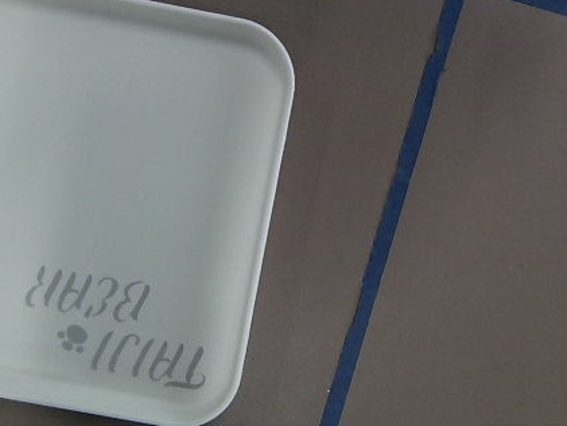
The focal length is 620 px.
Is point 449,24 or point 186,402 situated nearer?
point 449,24

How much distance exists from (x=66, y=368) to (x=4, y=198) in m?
0.100

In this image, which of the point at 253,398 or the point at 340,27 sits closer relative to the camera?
the point at 340,27

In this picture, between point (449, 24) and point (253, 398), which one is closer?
point (449, 24)

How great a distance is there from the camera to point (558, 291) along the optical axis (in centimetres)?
34.8

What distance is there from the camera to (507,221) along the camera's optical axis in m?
0.344

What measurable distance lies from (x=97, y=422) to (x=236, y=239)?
13.1 cm

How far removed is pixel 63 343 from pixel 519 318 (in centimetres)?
25.6

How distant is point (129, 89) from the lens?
13.34 inches

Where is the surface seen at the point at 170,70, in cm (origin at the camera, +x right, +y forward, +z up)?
(-6.1, 33.7, 7.7)

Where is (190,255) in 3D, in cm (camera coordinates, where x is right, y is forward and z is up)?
(-5.1, 34.8, -2.3)

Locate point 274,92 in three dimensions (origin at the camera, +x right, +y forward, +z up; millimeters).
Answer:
(-5, 336, 65)

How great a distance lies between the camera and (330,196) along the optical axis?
344 mm

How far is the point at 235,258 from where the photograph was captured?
347 millimetres

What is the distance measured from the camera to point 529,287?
1.142 feet

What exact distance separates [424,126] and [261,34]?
0.101m

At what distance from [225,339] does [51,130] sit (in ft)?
0.487

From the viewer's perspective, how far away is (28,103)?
0.341 m

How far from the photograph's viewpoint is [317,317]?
13.83 inches

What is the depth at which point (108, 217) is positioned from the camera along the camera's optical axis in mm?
347

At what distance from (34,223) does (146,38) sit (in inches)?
4.64
